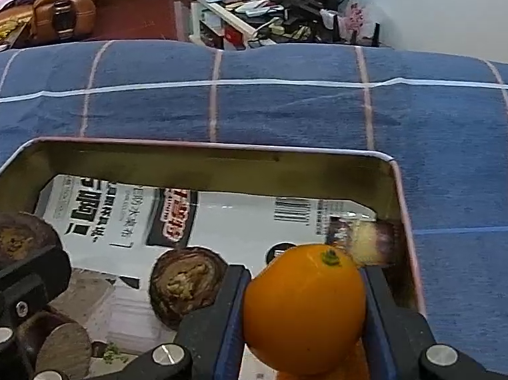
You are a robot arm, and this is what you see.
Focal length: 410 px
Measured across, the yellow-brown round fruit @ column 304, row 309 comes to 1.2 in.
